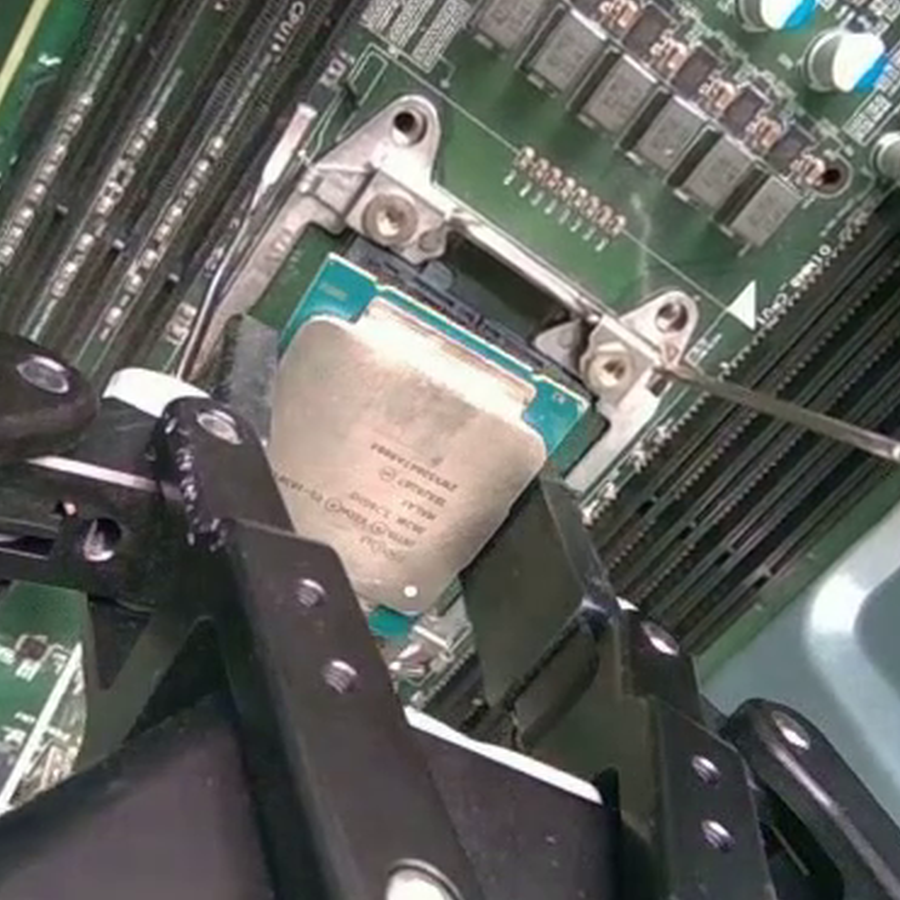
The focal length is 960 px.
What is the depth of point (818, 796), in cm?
10.3
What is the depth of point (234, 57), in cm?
14.6
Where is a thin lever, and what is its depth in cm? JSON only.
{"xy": [862, 437], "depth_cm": 12.5}
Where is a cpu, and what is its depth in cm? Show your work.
Position in the image: (408, 459)
Endpoints: (283, 348), (496, 528)
Apparent size = √((496 - 283)² + (528 - 348)²) = 279 px
Actual size ≈ 4.4 cm
Depth = focal length × actual size / apparent size = 960 × 4.4 / 279 = 15.1 cm
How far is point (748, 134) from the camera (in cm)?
15.4
